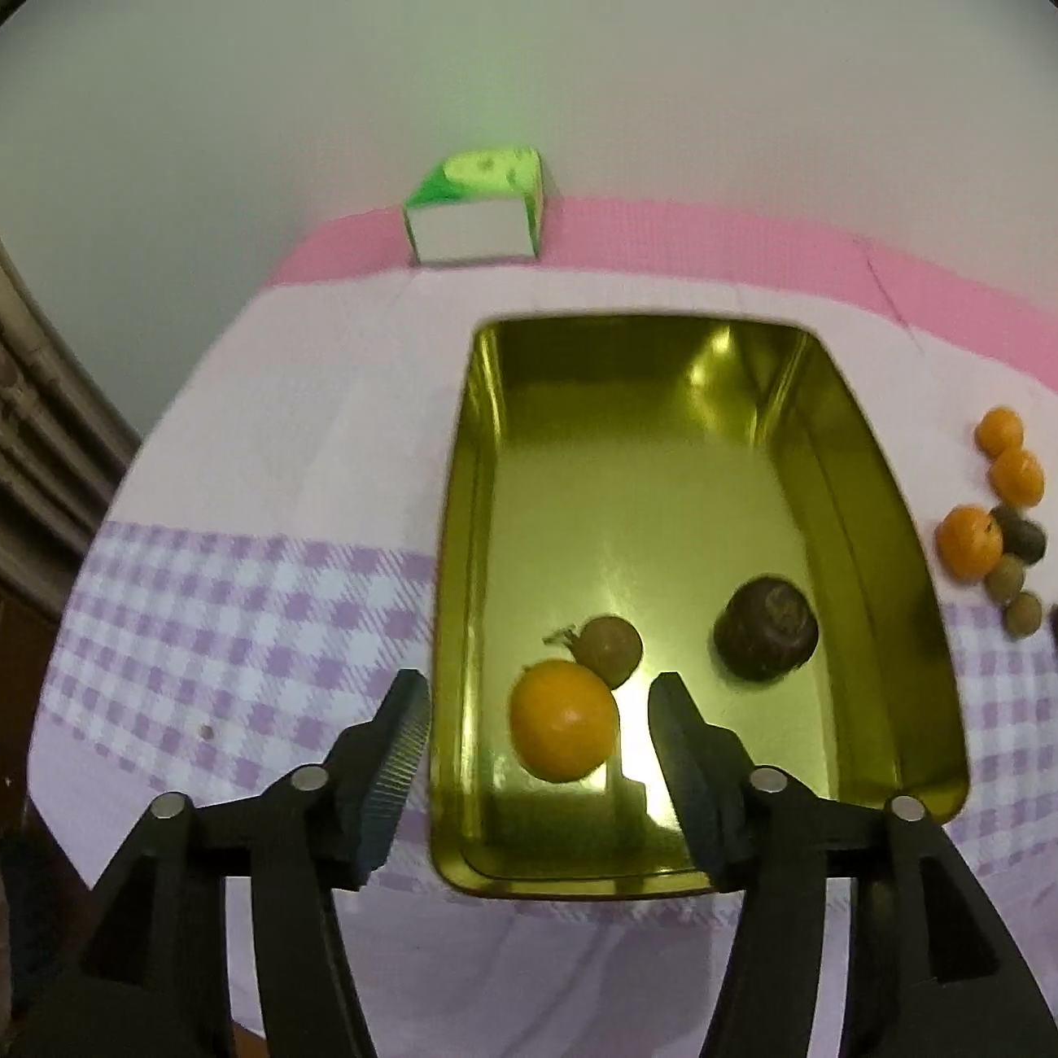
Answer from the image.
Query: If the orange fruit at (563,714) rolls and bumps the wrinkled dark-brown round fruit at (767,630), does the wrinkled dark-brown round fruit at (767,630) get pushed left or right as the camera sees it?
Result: Right.
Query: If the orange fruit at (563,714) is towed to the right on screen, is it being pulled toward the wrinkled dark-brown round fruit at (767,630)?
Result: Yes.
